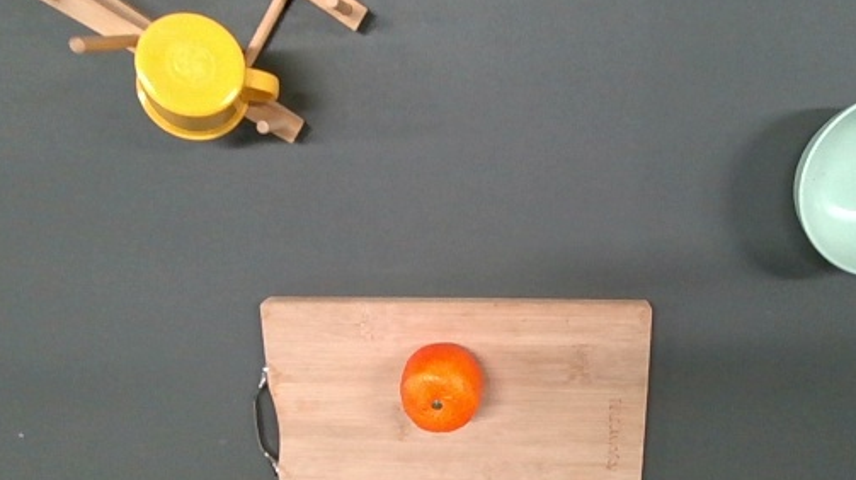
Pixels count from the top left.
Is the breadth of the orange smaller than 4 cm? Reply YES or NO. NO
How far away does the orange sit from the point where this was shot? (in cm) 51.4
